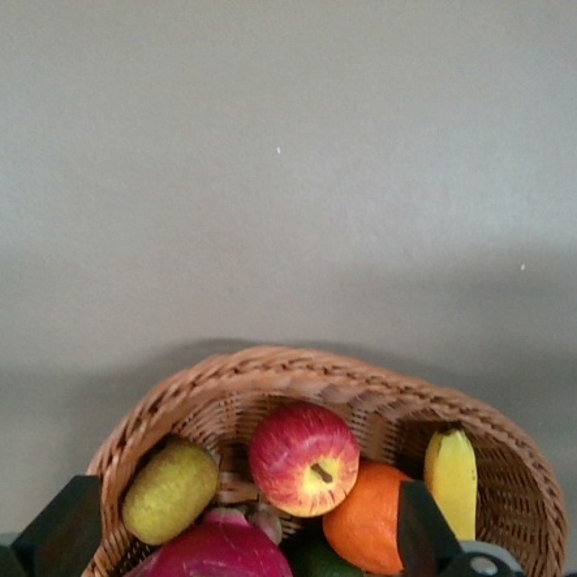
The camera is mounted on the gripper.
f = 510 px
- Would the left-right distance between the banana and the apple start shrinking if the banana rolled toward the right of the picture?
[A] yes
[B] no
- [B]
- If the image is rotated 180 degrees, which side of the yellow-green fruit at pixel (169,491) does the banana end up on: left or right?
[A] left
[B] right
- [A]
- A vertical partition drawn in the image halfway between the yellow-green fruit at pixel (169,491) and the apple splits the picture in two. Which part holds the apple: left or right?
[A] left
[B] right
- [B]
